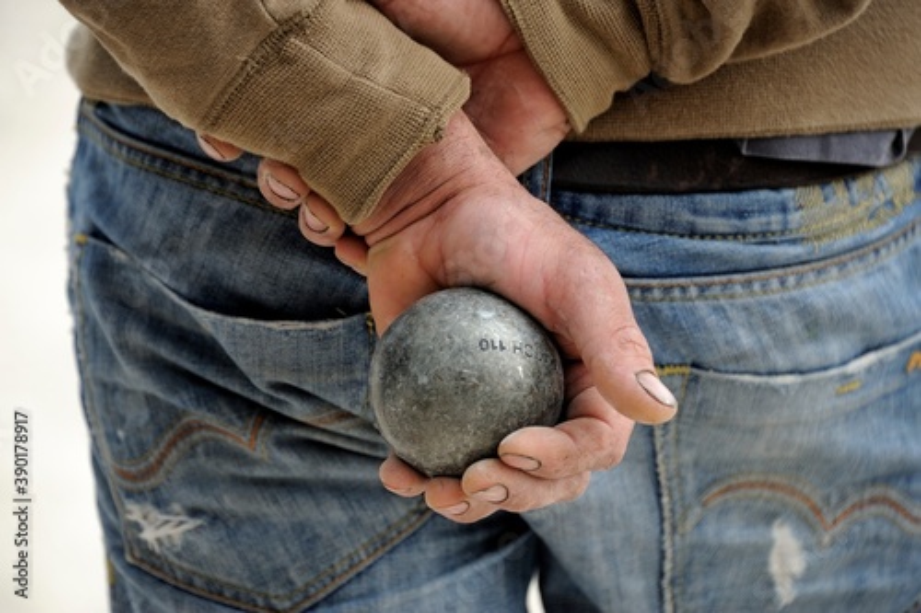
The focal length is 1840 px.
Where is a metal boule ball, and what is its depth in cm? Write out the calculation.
Pixel: (463, 380)
Edges: (378, 424), (547, 334)
Size in pixels = sqrt((547 - 378)^2 + (424 - 334)^2) = 191 px
Actual size: about 7.3 cm
Depth = focal length * actual size / size in pixels = 1840 * 7.3 / 191 = 70.3 cm
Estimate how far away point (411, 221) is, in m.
0.734
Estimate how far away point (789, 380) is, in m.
0.813
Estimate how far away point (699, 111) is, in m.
0.778
